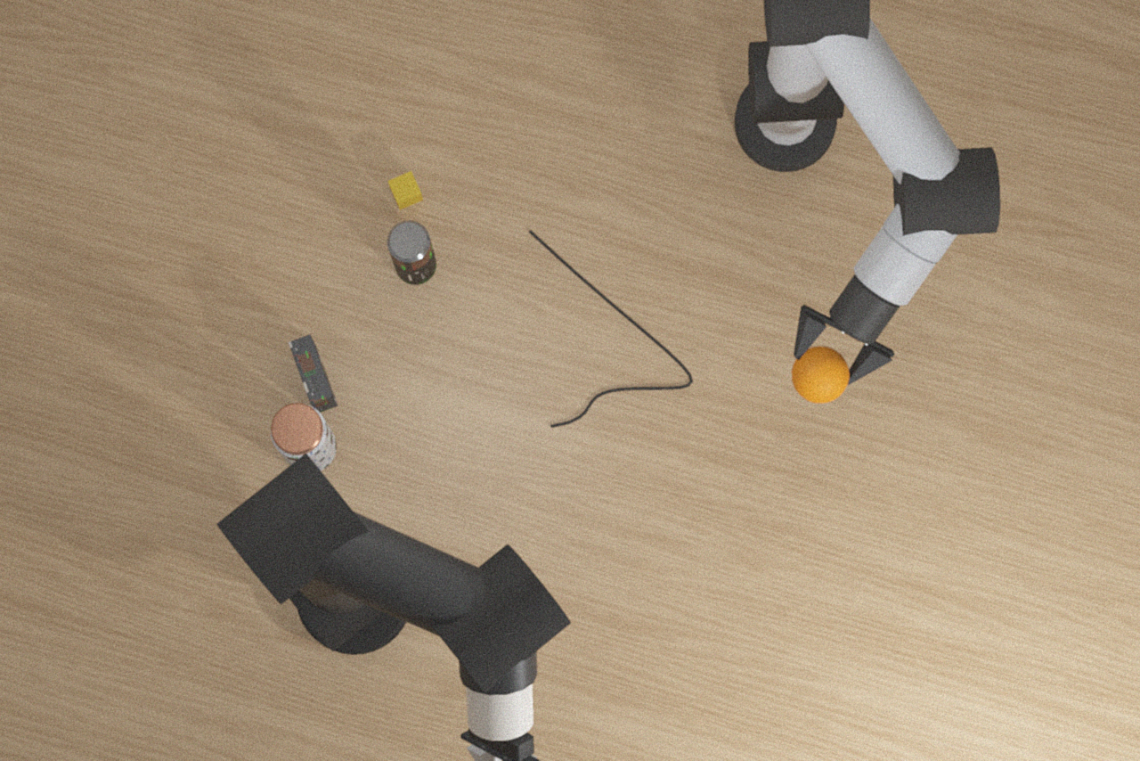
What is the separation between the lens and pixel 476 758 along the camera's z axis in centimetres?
279.9

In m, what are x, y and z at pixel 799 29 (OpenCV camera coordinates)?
(0.249, -0.381, 2.785)

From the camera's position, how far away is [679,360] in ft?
10.596

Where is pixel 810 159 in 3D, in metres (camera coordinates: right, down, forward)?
(0.305, -0.280, 3.246)

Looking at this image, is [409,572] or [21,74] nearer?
[409,572]

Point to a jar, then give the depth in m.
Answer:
(303, 435), 3.071 m

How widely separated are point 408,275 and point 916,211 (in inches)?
26.67

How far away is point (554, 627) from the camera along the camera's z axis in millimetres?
2692

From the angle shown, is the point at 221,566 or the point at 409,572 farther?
the point at 221,566

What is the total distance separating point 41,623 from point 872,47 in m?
1.247

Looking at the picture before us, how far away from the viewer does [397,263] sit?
124.06 inches

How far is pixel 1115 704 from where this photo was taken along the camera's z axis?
314.9 centimetres

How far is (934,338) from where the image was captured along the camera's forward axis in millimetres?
3235

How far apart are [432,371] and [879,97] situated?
0.722m

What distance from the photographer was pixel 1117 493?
319.6 centimetres

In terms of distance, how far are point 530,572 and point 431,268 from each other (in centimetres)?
65.2

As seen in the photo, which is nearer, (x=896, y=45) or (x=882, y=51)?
(x=882, y=51)

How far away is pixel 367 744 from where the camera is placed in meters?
3.149
